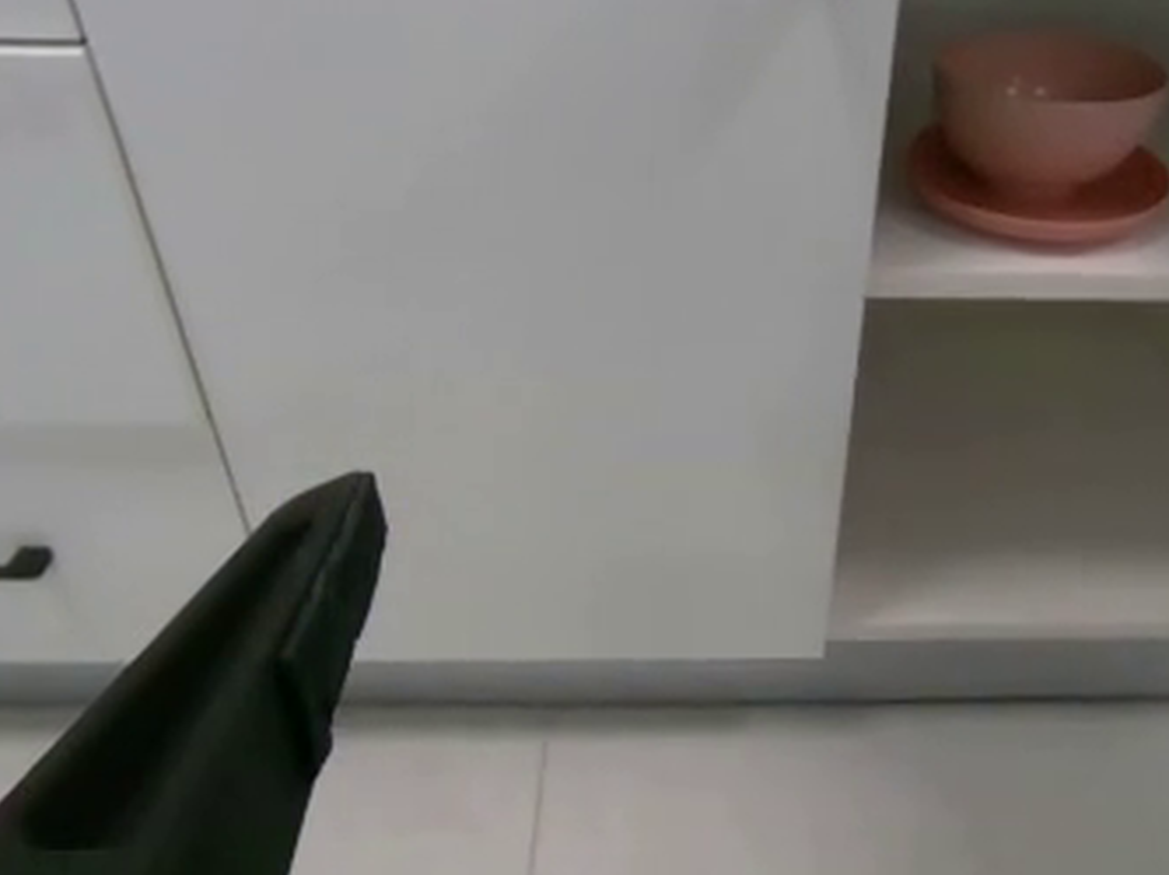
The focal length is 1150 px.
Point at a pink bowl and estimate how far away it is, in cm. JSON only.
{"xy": [1013, 120], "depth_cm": 67.7}
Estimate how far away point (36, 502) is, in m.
0.723
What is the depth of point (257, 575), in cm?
10.7
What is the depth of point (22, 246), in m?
0.607
